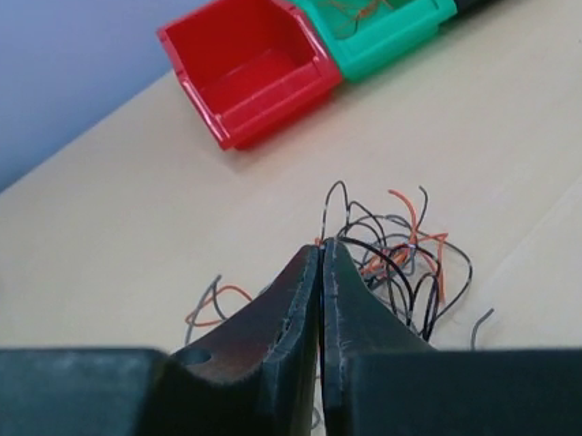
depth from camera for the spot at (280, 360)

about 2.9 inches

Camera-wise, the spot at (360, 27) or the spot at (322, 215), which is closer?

the spot at (322, 215)

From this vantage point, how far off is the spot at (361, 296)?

about 4.0 inches

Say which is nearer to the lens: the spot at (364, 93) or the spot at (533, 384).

the spot at (533, 384)

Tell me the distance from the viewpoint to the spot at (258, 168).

about 18.1 inches

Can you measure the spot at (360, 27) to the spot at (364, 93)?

about 4.6 inches

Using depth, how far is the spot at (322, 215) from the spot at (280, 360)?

about 12.5 inches

